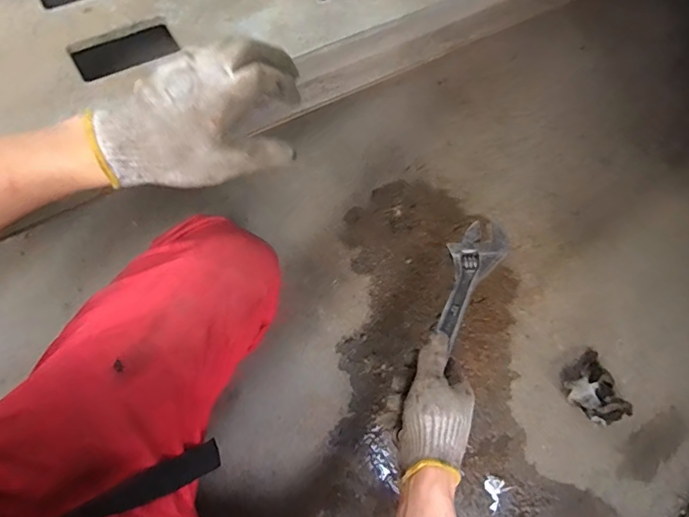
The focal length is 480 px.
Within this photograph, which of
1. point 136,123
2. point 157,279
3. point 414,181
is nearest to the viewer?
point 136,123

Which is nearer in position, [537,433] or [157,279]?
[157,279]

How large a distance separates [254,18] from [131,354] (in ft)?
1.316

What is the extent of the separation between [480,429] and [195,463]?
1.631 ft

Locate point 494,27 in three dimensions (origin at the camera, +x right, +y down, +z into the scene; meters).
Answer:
(0.238, -0.368, 0.768)

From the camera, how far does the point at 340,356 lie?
2.743 feet

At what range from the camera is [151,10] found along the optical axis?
54.5 centimetres

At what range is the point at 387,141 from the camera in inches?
38.18

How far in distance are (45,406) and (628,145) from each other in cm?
109.3

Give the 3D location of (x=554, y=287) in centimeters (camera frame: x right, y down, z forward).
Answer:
(38.8, 5.3, 89.0)

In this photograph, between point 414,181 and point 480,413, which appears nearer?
point 480,413

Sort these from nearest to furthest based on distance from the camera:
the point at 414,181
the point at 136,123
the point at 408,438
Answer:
the point at 136,123, the point at 408,438, the point at 414,181

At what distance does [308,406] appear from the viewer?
0.806 metres

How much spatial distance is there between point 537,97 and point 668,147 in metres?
0.285

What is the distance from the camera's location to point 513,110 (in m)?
1.019

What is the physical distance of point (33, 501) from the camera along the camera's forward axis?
1.521 ft

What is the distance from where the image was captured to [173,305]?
0.529m

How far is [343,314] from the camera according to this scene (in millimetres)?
860

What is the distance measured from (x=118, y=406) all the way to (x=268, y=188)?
519mm

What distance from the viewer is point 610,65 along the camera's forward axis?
1.027m

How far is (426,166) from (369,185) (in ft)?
0.408

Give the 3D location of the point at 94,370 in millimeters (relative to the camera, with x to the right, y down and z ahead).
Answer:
(-257, 114, 494)

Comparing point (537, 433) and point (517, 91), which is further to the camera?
point (517, 91)
